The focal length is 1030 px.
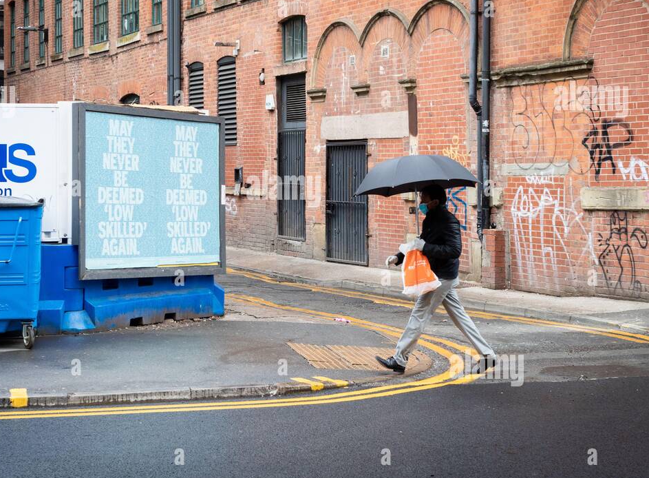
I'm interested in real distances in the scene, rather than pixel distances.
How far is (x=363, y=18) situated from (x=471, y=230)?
497 cm

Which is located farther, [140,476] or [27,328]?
[27,328]

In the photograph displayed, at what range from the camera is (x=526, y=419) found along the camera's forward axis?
295 inches

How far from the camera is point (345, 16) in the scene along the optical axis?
19.9 m

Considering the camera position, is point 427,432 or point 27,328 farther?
point 27,328

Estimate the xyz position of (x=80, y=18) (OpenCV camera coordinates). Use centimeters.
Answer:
(-798, -721, 3321)

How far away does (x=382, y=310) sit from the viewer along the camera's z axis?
46.7ft

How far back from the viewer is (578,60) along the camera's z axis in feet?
48.1

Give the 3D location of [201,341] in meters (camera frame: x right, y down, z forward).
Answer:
(-1.28, 1.06, 10.65)

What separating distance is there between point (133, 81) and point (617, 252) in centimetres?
1814

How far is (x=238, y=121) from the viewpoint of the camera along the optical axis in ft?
78.0

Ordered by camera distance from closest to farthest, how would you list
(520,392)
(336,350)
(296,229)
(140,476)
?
(140,476), (520,392), (336,350), (296,229)

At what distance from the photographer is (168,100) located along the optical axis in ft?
84.5

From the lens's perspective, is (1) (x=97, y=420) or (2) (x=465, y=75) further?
(2) (x=465, y=75)

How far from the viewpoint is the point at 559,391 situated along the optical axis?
8584 mm

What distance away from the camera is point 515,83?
1590 cm

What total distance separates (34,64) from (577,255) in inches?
1078

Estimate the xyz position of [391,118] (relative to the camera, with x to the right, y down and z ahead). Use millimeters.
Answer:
(1221, -2177, 18669)

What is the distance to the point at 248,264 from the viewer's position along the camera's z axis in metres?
21.2

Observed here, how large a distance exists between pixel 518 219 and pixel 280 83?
26.6 feet

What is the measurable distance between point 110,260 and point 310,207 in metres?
10.2

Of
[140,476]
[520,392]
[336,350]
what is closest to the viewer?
[140,476]

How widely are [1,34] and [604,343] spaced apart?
43.7 metres
